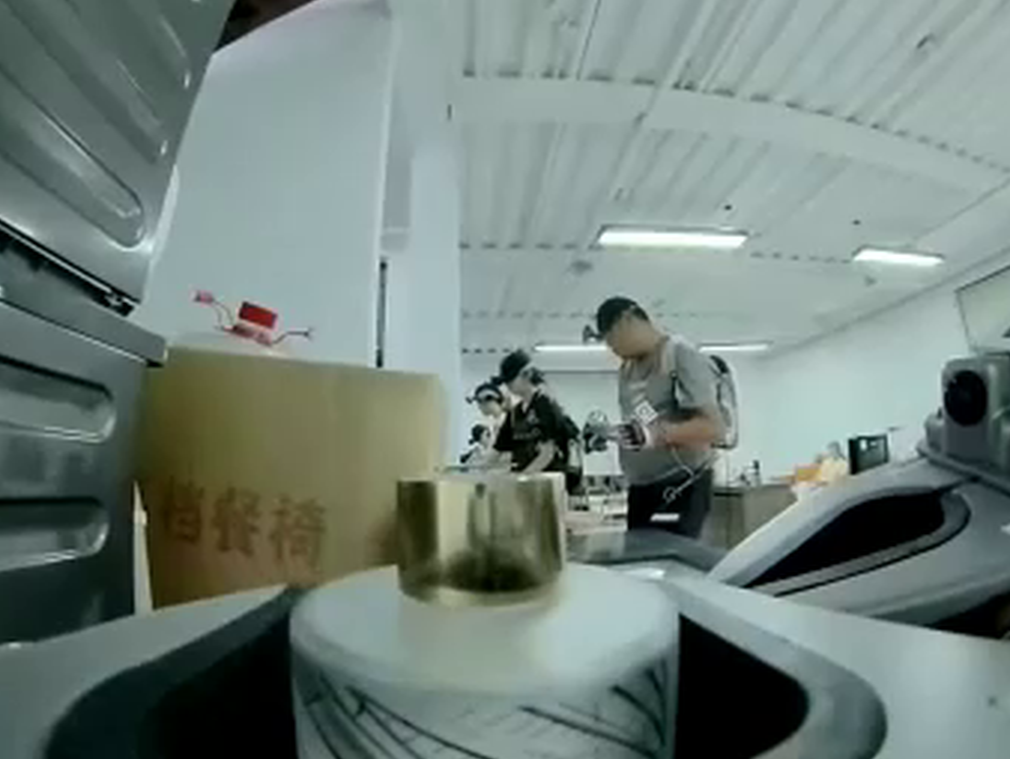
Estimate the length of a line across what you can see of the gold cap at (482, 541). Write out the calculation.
Real span ≈ 2.2 cm
Edge pixels: (482, 476), (482, 602)
Apparent span = 602 − 476 = 126 px
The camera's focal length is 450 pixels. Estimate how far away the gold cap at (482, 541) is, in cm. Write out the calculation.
Distance from the camera = focal length × real span / apparent span = 450 × 2.2 / 126 = 7.9 cm
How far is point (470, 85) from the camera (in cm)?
200.7
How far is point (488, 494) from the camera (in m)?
0.08
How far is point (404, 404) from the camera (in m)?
0.59
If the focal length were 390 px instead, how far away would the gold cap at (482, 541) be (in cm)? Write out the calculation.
Distance from the camera = focal length × real span / apparent span = 390 × 2.2 / 126 = 6.8 cm
